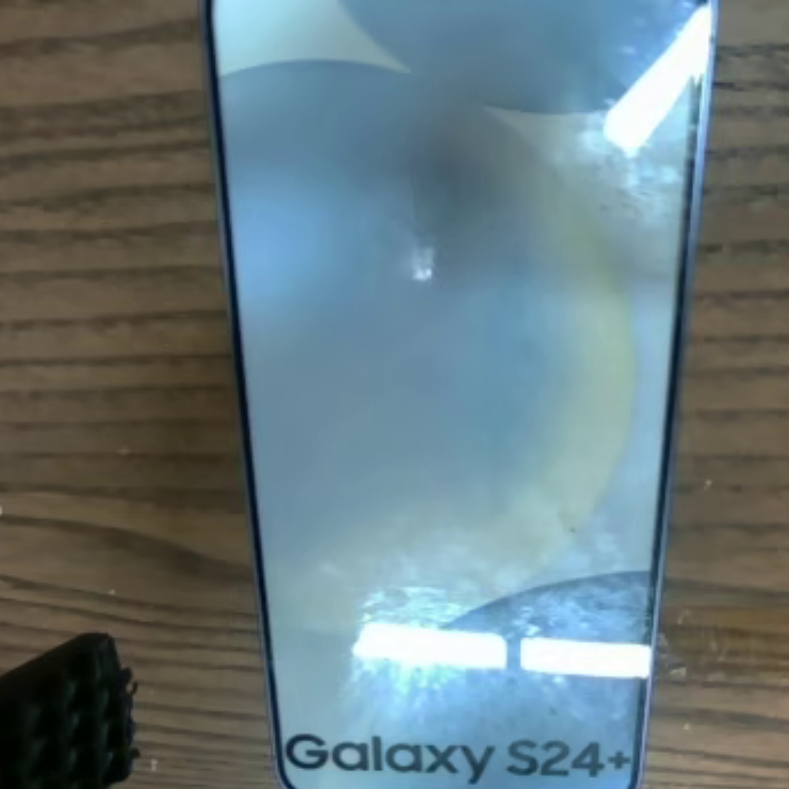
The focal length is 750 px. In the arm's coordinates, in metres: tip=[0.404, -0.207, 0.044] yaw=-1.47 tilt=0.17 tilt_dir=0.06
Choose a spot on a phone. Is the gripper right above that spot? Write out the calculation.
Phone: pixel (462, 136)
Going straight down, the gripper lands at: (479, 536)
Error right in the image ~ -0.003 m
Error up in the image ~ 0.068 m
Image right, in the arm's axes = (cos(yaw), sin(yaw)) = (cos(-1.47), sin(-1.47)) = (0.101, -0.995)
Image up, in the arm's axes = (-sin(yaw), cos(yaw)) = (0.995, 0.101)
Move = error right * image right + error up * image up = -0.003 * (0.101, -0.995) + 0.068 * (0.995, 0.101) = (0.067, 0.010) m
New position = tip + move = (0.404, -0.207) + (0.067, 0.010) = (0.471, -0.197) m
Distance to move = sqrt(0.067**2 + 0.010**2) = 0.068 m
Lined up (within 0.02 m)? 0.068 >= 0.02, so no
